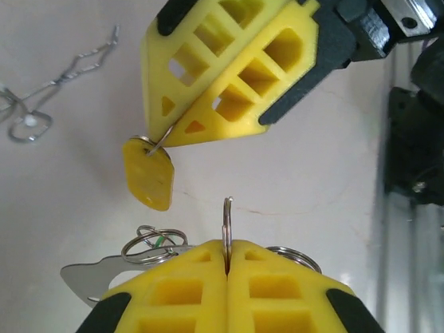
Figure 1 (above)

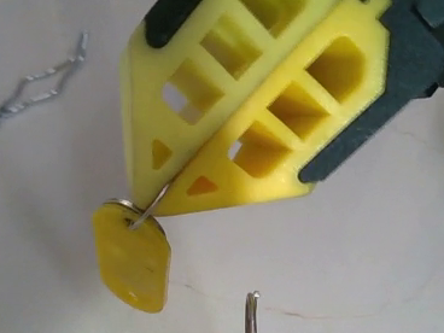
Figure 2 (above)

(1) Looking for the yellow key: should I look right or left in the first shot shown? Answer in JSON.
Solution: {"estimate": "left"}
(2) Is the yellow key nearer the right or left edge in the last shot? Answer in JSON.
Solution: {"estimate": "left"}
